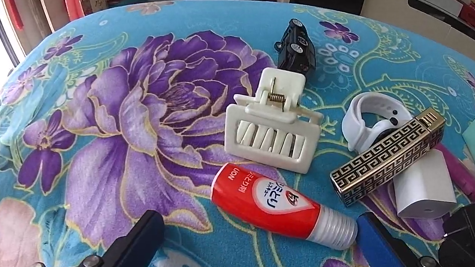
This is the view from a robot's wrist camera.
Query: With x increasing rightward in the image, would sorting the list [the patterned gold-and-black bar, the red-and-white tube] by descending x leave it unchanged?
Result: yes
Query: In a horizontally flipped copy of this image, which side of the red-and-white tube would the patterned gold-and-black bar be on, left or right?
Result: left
